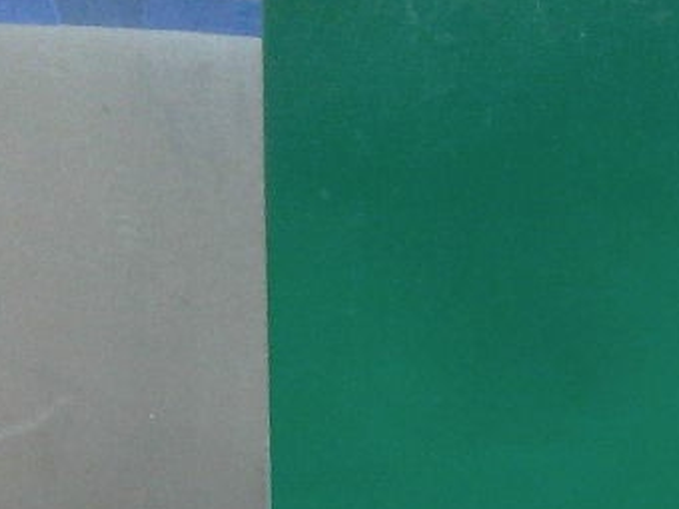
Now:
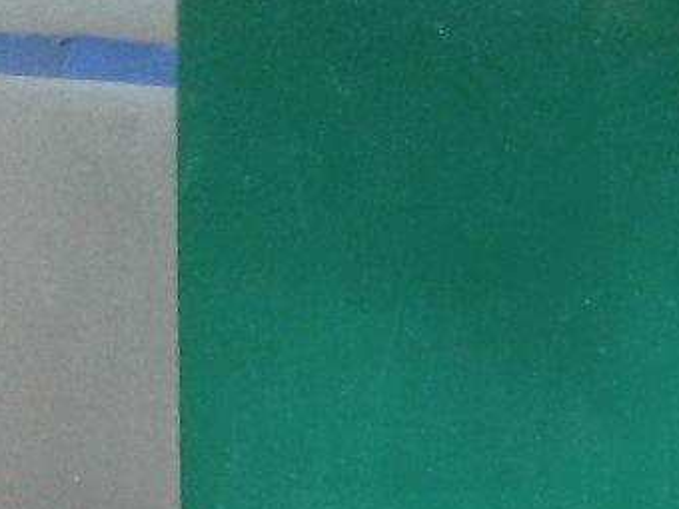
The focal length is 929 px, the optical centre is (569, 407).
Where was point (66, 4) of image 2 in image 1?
out of view
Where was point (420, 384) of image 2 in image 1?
[495, 297]
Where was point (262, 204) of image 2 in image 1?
[346, 123]
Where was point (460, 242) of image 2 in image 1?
[533, 159]
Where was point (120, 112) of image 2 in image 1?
[196, 61]
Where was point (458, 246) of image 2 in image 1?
[531, 162]
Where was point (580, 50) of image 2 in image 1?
out of view
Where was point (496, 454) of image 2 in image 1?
[567, 365]
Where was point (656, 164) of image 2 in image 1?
out of view
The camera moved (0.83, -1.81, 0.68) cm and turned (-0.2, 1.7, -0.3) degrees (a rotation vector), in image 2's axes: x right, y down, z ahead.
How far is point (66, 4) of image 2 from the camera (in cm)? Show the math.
In image 1: out of view, so can't triangulate
Estimated depth ≈ 22.7 cm
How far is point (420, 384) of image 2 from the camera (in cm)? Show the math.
In image 1: (495, 297)
Lens distortion: small
With the camera's turn undone = (495, 297) rotated by (0.2, -1.7, 0.3) degrees = (468, 293)
Shift in y = 293 - 384 = -91 px
Pixels from centre = 293 - 407 = -114 px
Depth = (focal length * move down - pixels from centre * move ahead) / shift = (929 * (-1.81) - (-114) * 0.68) / (-91) = (-1681.49 - (-77.52)) / (-91) = -1603.97 / (-91) = 17.6 cm
